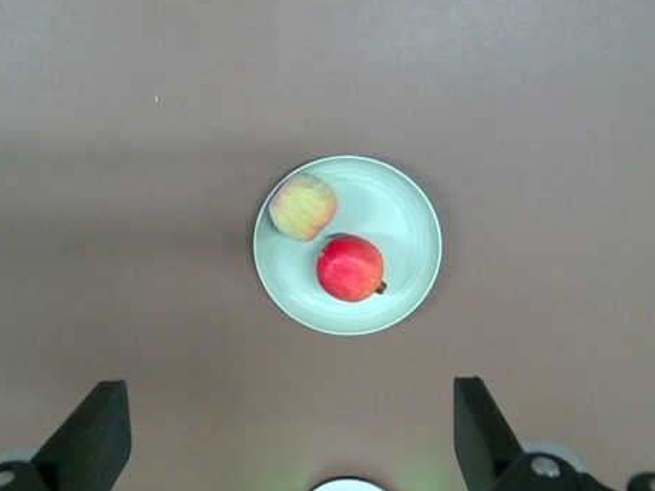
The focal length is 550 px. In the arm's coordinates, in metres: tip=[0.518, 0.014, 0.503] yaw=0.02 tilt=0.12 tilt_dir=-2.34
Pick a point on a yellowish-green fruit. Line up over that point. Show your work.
Yellowish-green fruit: pixel (304, 204)
Going straight down, the gripper lands at: (349, 155)
Error right in the picture ≈ -0.049 m
Error up in the picture ≈ -0.046 m
Picture right, in the arm's axes = (cos(yaw), sin(yaw)) = (cos(0.02), sin(0.02)) = (1.000, 0.020)
Picture up, in the arm's axes = (-sin(yaw), cos(yaw)) = (-0.020, 1.000)
Move = error right × picture right + error up × picture up = -0.049 × (1.000, 0.020) + (-0.046) × (-0.020, 1.000) = (-0.048, -0.047) m
Target = tip + move = (0.518, 0.014) + (-0.048, -0.047) = (0.470, -0.033) m
Distance to move = √((-0.048)² + (-0.047)²) = 0.067 m
Lined up before the move (within 0.02 m)? 0.067 ≥ 0.02, so no
